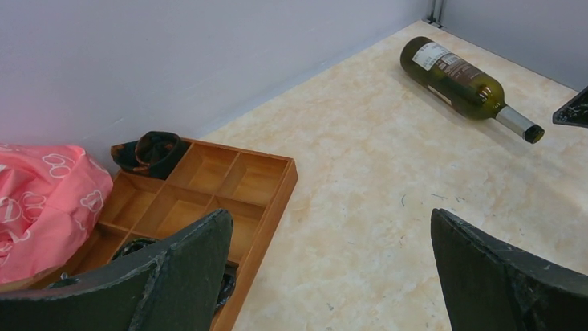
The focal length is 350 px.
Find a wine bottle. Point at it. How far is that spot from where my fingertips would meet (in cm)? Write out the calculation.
Where the fingertips would meet: at (329, 218), depth ~ 14.9 cm
Wine bottle: at (453, 67), depth ~ 59.4 cm
Ahead = object depth - fingertip depth = 59.4 - 14.9 = 44.5 cm
Right of the fingertips ~ 21.3 cm
Down from the fingertips ~ -20.1 cm
Total distance = sqrt(ahead**2 + right**2 + down**2) = sqrt(44.5**2 + 21.3**2 + (-20.1)**2) = 53.3 cm
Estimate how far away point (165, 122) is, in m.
0.590
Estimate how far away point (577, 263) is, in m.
0.438
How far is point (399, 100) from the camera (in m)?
0.660
